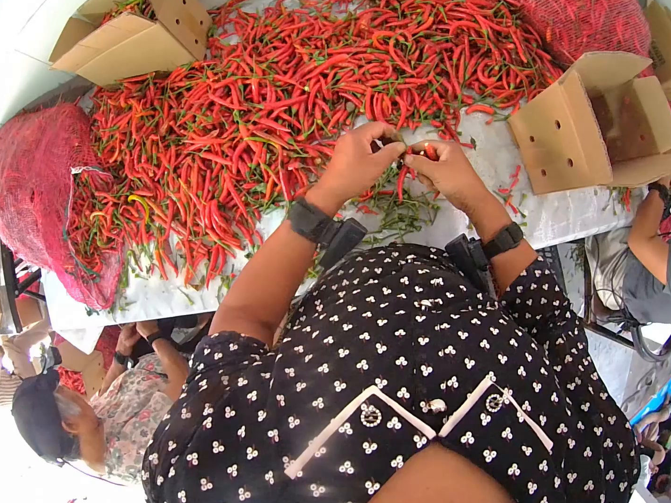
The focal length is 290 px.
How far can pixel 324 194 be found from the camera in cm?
33.0

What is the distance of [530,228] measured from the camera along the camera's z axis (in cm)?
44.9

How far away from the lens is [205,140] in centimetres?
44.2

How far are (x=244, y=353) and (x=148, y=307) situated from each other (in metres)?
0.42

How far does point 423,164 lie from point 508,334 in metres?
0.23

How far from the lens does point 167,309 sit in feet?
1.67

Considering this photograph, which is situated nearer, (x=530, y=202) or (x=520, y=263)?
(x=520, y=263)

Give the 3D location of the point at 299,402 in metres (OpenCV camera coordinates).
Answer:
(-0.023, 0.096, 0.165)

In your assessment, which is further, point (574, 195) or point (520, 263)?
point (574, 195)

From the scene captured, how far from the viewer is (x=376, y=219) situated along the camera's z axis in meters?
0.46

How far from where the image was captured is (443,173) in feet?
1.10

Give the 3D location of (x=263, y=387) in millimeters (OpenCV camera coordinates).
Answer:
(-49, 92, 177)

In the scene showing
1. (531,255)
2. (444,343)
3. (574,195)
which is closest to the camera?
(444,343)

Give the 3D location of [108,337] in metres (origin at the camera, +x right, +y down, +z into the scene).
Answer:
(-0.910, 0.343, 0.858)

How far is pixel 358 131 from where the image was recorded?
325 mm

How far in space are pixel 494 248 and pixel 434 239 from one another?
0.14 m

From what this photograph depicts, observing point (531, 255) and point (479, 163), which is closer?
point (531, 255)

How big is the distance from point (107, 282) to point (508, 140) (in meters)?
0.90

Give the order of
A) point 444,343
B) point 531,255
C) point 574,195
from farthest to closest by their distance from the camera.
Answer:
1. point 574,195
2. point 531,255
3. point 444,343

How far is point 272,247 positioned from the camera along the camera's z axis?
333 millimetres

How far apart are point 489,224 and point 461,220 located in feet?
0.44

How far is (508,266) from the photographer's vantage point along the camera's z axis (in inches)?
11.91

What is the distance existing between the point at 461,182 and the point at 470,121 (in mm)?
212
